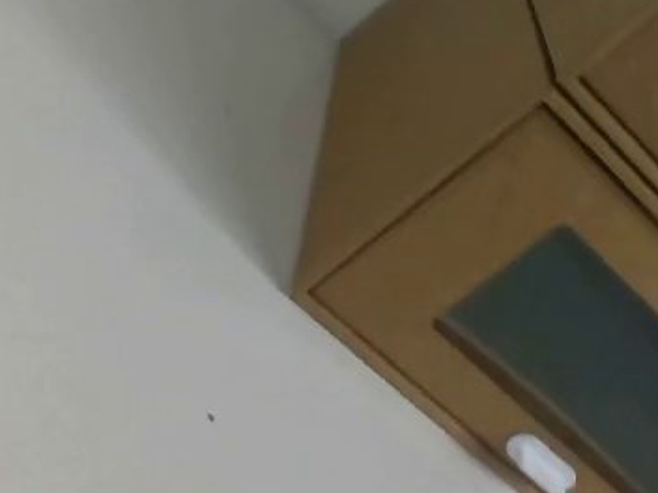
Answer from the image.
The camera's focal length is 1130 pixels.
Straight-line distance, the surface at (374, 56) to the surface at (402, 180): two hundred six millimetres.
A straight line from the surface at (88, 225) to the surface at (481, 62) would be two hundred eight millimetres long.
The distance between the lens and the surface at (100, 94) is four hundred ninety-eight millimetres.
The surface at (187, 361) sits four hundred fourteen millimetres from the camera.
